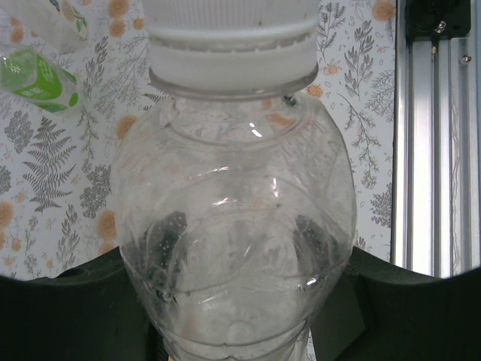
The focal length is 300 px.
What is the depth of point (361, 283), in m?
0.07
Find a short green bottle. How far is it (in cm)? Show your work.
Location: (37, 79)
Opposite edges: (28, 99), (47, 59)
Span in the image = √((47 − 28)² + (99 − 59)²) = 44 px
Real span ≈ 6.0 cm
Distance = focal length × real span ÷ span in the image = 300 × 6.0 ÷ 44 = 40.9 cm
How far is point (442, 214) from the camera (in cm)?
34.2
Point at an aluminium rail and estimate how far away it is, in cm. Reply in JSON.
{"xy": [436, 150], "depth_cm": 35.4}
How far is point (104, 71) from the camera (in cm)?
47.3
